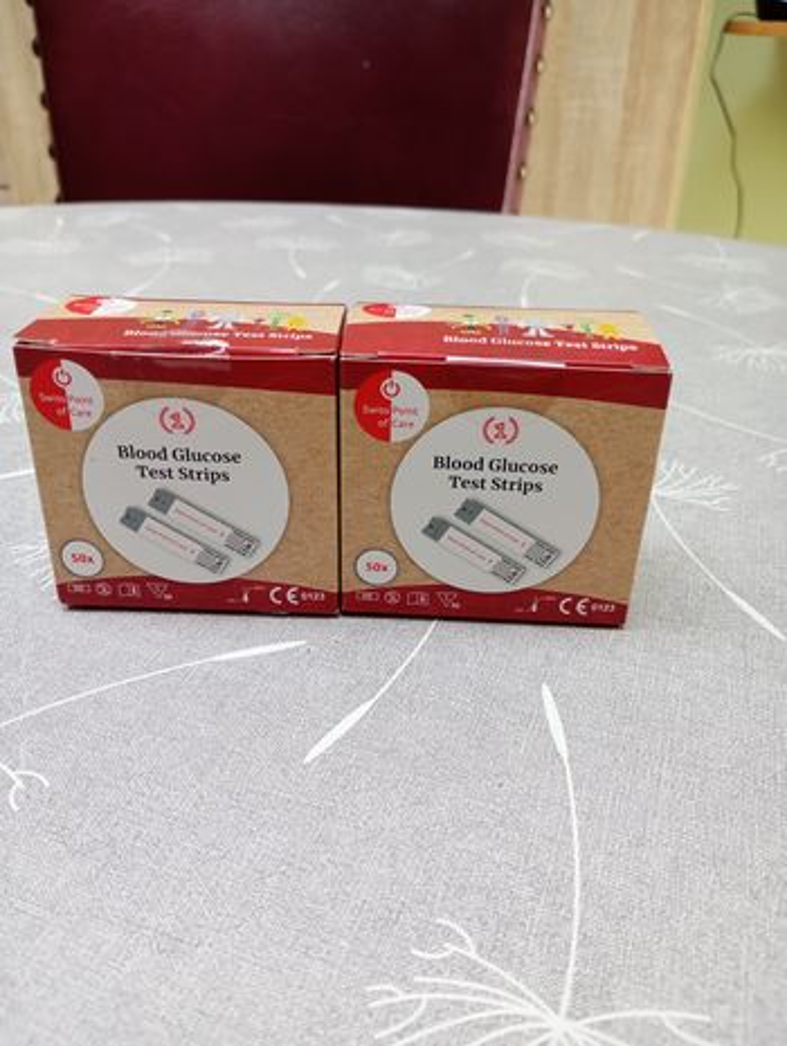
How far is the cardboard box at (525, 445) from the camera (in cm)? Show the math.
Edge pixels: (339, 460), (657, 460)
Actual span ≈ 7.7 cm
Span in pixels = 657 − 339 = 318 px
Focal length ≈ 850 px
Depth = focal length × actual span ÷ span in pixels = 850 × 7.7 ÷ 318 = 20.6 cm
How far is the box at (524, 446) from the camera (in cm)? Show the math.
Edge pixels: (340, 460), (657, 460)
Actual span ≈ 7.7 cm
Span in pixels = 657 − 340 = 317 px
Depth = focal length × actual span ÷ span in pixels = 850 × 7.7 ÷ 317 = 20.6 cm
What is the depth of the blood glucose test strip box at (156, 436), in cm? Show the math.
Edge pixels: (31, 455), (339, 455)
Actual span ≈ 7.6 cm
Span in pixels = 339 − 31 = 308 px
Depth = focal length × actual span ÷ span in pixels = 850 × 7.6 ÷ 308 = 21.0 cm
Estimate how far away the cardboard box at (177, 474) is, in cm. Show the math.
Edge pixels: (30, 453), (338, 453)
Actual span ≈ 7.6 cm
Span in pixels = 338 − 30 = 308 px
Depth = focal length × actual span ÷ span in pixels = 850 × 7.6 ÷ 308 = 21.0 cm
